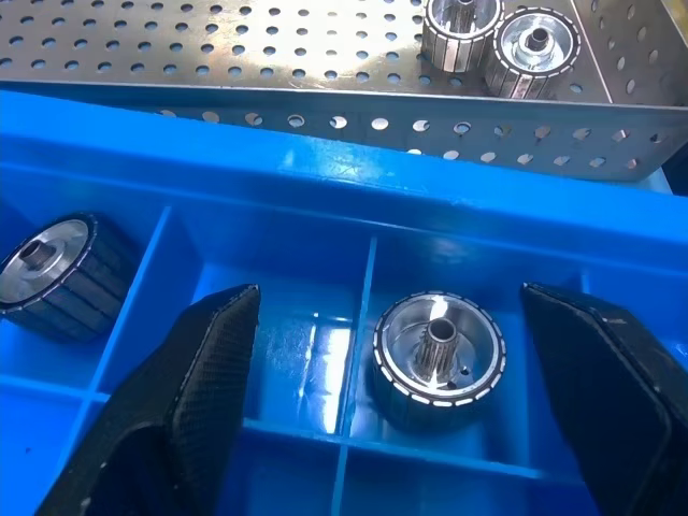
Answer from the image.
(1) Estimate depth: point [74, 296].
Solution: approx. 0.111 m
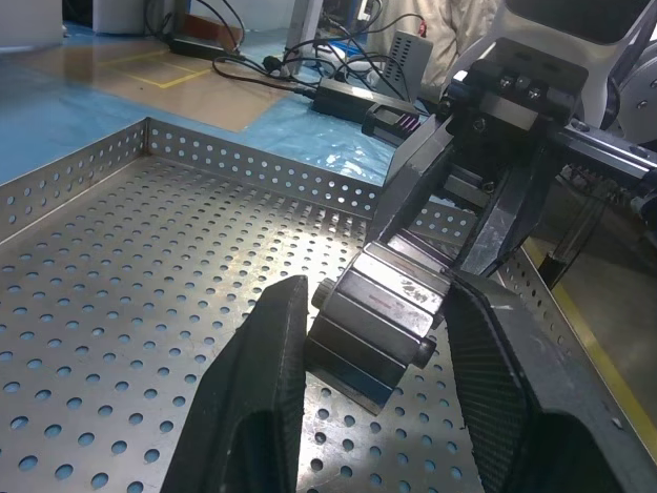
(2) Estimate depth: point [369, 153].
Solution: approx. 0.631 m
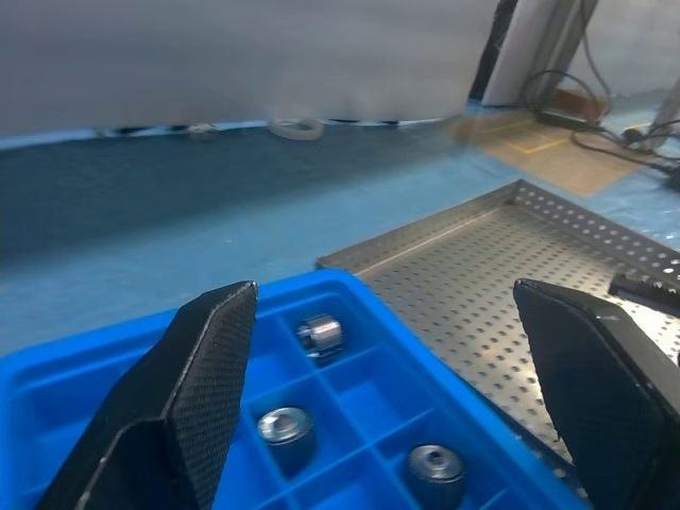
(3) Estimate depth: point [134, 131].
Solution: approx. 0.567 m
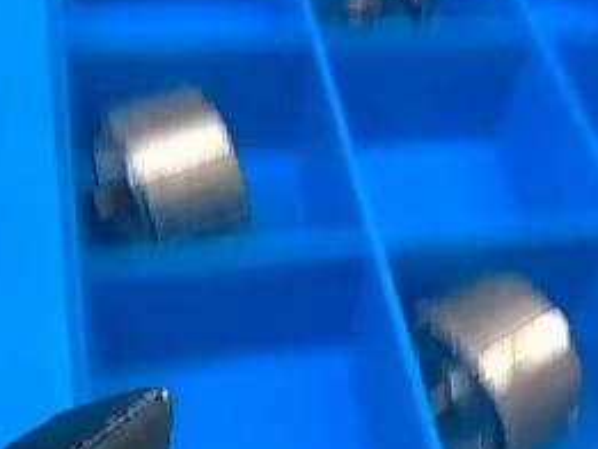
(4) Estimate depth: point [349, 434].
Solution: approx. 0.164 m
